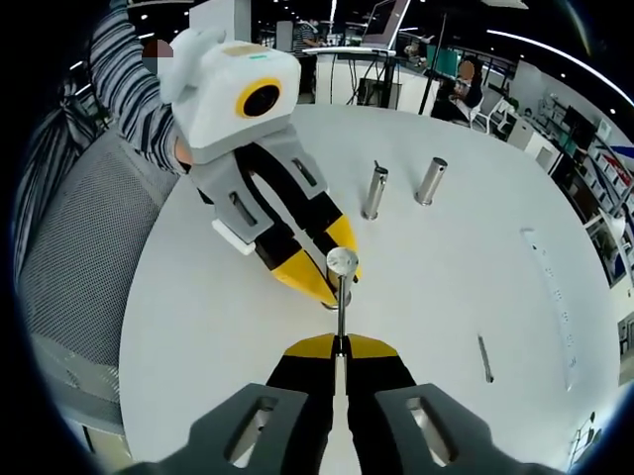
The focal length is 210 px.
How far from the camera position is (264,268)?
0.188 m

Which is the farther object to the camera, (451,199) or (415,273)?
(451,199)

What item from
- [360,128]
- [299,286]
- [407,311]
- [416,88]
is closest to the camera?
[299,286]

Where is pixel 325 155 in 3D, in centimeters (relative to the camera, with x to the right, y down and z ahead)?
(-0.7, -13.4, 30.4)

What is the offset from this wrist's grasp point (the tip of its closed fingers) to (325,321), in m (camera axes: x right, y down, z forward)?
(-0.007, 0.002, 0.038)

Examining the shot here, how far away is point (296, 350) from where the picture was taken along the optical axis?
88 mm

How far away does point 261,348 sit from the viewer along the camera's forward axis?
146mm

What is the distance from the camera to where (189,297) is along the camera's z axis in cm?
16.3

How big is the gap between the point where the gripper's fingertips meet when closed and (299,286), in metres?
0.041

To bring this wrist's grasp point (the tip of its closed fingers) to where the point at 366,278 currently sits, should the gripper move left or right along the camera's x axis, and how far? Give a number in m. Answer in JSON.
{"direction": "right", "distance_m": 0.029}

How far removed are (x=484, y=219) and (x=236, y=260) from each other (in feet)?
1.097

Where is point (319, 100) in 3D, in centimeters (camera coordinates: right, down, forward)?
(-10.1, -140.8, 173.0)

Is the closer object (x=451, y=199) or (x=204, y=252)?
(x=204, y=252)

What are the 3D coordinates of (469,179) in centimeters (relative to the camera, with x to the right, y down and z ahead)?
(25.4, -11.5, 30.9)

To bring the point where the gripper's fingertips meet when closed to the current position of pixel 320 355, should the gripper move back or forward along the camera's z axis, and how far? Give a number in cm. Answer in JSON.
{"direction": "back", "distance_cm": 4.1}

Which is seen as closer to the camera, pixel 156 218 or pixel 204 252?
pixel 204 252

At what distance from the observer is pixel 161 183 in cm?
24.8

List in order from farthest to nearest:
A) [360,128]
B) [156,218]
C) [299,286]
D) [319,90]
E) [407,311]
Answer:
1. [319,90]
2. [360,128]
3. [156,218]
4. [407,311]
5. [299,286]

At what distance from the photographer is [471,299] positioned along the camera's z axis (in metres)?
0.178

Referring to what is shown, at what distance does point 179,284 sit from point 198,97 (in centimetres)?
17.5

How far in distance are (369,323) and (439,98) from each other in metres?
2.533

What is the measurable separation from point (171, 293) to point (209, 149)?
0.498 ft

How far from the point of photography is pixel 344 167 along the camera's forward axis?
0.288 metres

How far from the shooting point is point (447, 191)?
0.278m

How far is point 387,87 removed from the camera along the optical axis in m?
0.632

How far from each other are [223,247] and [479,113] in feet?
8.675

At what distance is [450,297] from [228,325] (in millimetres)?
208
